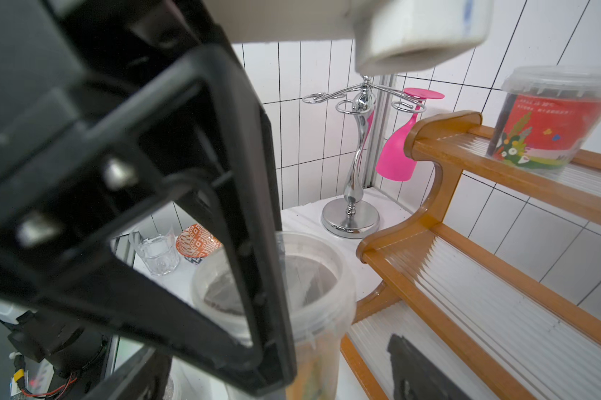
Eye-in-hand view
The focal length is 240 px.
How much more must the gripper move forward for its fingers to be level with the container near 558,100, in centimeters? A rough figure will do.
12 cm.
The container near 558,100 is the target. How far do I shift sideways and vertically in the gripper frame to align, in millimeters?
Right by 197 mm / up by 79 mm.
